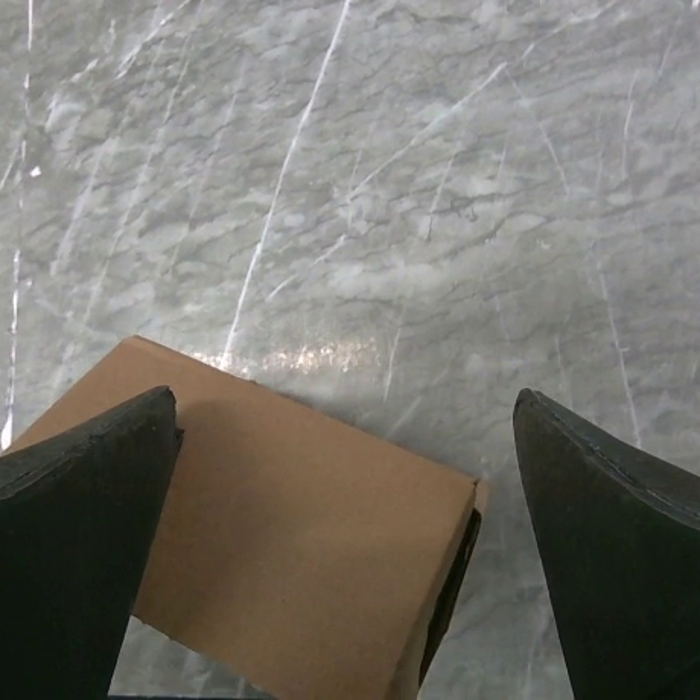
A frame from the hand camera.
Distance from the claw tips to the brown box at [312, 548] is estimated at 3.5 cm.
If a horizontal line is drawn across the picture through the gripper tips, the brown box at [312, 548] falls below it.
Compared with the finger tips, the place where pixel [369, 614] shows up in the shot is lower.
